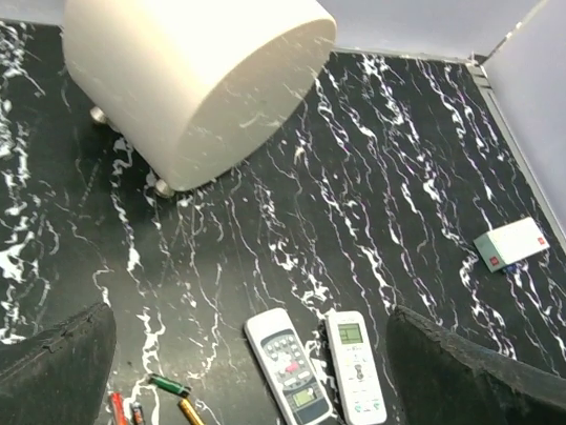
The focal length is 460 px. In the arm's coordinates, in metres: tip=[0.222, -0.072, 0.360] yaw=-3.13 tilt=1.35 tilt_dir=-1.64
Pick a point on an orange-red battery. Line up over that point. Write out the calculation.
Orange-red battery: at (121, 423)
Where the gripper would land: (130, 424)
Offset right in the image: about -0.009 m
Offset up in the image: about -0.001 m
Image right, in the arm's axes = (cos(yaw), sin(yaw)) = (cos(-3.13), sin(-3.13)) = (-1.000, -0.012)
Image up, in the arm's axes = (-sin(yaw), cos(yaw)) = (0.012, -1.000)
Move = offset right * image right + offset up * image up = -0.009 * (-1.000, -0.012) + (-0.001) * (0.012, -1.000) = (0.009, 0.001) m
Goal = tip + move = (0.222, -0.072) + (0.009, 0.001) = (0.231, -0.071) m
Length of the move = sqrt(0.009^2 + 0.001^2) = 0.009 m
Lined up before moving (within 0.02 m)? 0.009 < 0.02, so yes
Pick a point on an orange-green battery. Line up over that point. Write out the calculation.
Orange-green battery: at (185, 405)
Where the gripper would land: (130, 424)
Offset right in the image: about 0.051 m
Offset up in the image: about 0.019 m
Image right, in the arm's axes = (cos(yaw), sin(yaw)) = (cos(-3.13), sin(-3.13)) = (-1.000, -0.012)
Image up, in the arm's axes = (-sin(yaw), cos(yaw)) = (0.012, -1.000)
Move = offset right * image right + offset up * image up = 0.051 * (-1.000, -0.012) + 0.019 * (0.012, -1.000) = (-0.051, -0.020) m
Goal = tip + move = (0.222, -0.072) + (-0.051, -0.020) = (0.171, -0.092) m
Length of the move = sqrt((-0.051)^2 + (-0.020)^2) = 0.055 m
Lined up before moving (within 0.02 m)? 0.055 >= 0.02, so no
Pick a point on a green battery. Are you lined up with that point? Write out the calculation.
Green battery: at (167, 384)
Where the gripper would land: (130, 424)
Offset right in the image: about 0.031 m
Offset up in the image: about 0.039 m
Image right, in the arm's axes = (cos(yaw), sin(yaw)) = (cos(-3.13), sin(-3.13)) = (-1.000, -0.012)
Image up, in the arm's axes = (-sin(yaw), cos(yaw)) = (0.012, -1.000)
Move = offset right * image right + offset up * image up = 0.031 * (-1.000, -0.012) + 0.039 * (0.012, -1.000) = (-0.031, -0.039) m
Goal = tip + move = (0.222, -0.072) + (-0.031, -0.039) = (0.191, -0.111) m
Length of the move = sqrt((-0.031)^2 + (-0.039)^2) = 0.050 m
Lined up (within 0.02 m)? 0.050 >= 0.02, so no
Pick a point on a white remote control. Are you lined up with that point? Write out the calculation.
White remote control: at (296, 388)
Where the gripper would land: (130, 424)
Offset right in the image: about 0.170 m
Offset up in the image: about 0.041 m
Image right, in the arm's axes = (cos(yaw), sin(yaw)) = (cos(-3.13), sin(-3.13)) = (-1.000, -0.012)
Image up, in the arm's axes = (-sin(yaw), cos(yaw)) = (0.012, -1.000)
Move = offset right * image right + offset up * image up = 0.170 * (-1.000, -0.012) + 0.041 * (0.012, -1.000) = (-0.170, -0.043) m
Goal = tip + move = (0.222, -0.072) + (-0.170, -0.043) = (0.052, -0.115) m
Length of the move = sqrt((-0.170)^2 + (-0.043)^2) = 0.175 m
Lined up (within 0.02 m)? 0.175 >= 0.02, so no
